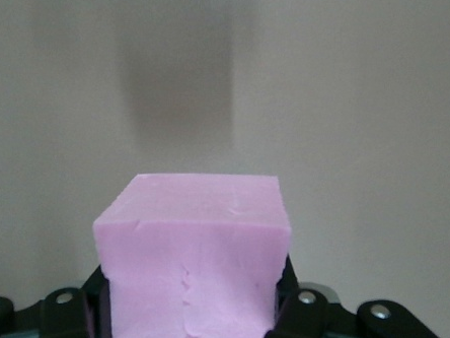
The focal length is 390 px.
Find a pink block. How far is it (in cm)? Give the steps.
Location: (193, 245)
Edge pixels: (102, 269), (282, 269)
Span in pixels = 282 − 102 = 180 px
True span ≈ 5.9 cm
Depth = focal length × true span ÷ span in pixels = 390 × 5.9 ÷ 180 = 12.8 cm
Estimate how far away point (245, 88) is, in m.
0.276
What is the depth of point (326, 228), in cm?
30.0
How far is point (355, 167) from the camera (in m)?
0.292
